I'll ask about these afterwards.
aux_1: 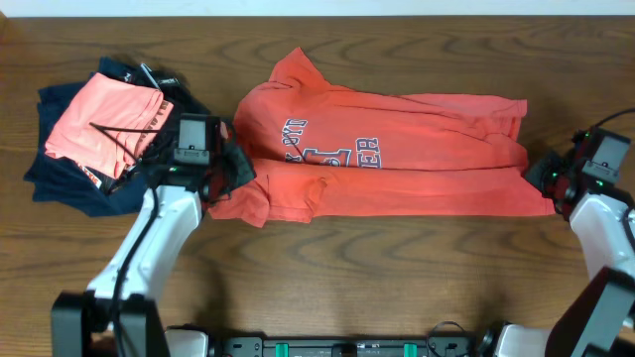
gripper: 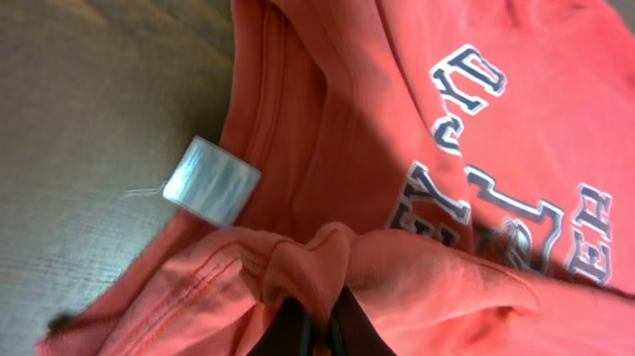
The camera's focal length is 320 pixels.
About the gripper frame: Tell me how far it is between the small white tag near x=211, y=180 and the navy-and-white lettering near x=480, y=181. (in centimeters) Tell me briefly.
From the small white tag near x=211, y=180 to the navy-and-white lettering near x=480, y=181 it is 18.1cm.

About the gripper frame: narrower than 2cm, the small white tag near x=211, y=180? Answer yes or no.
No.

